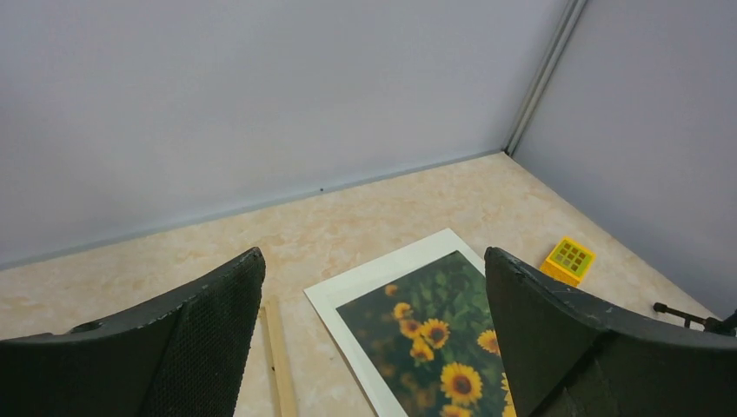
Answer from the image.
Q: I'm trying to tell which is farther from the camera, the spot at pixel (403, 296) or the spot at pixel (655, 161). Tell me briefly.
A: That would be the spot at pixel (655, 161).
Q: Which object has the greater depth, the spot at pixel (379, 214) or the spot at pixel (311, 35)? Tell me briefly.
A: I think the spot at pixel (379, 214).
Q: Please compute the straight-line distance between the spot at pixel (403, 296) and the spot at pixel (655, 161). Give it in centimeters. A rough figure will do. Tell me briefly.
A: Best guess: 59 cm.
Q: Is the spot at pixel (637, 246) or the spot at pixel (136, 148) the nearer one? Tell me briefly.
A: The spot at pixel (136, 148).
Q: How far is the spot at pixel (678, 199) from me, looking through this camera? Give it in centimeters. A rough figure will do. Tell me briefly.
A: The depth is 73 cm.
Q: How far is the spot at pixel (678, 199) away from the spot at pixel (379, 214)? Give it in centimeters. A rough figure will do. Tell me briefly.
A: Close to 59 cm.
